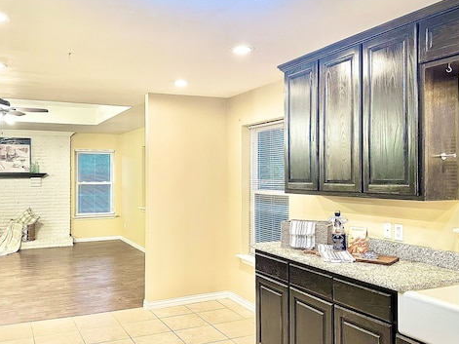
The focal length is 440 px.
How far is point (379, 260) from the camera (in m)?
2.854
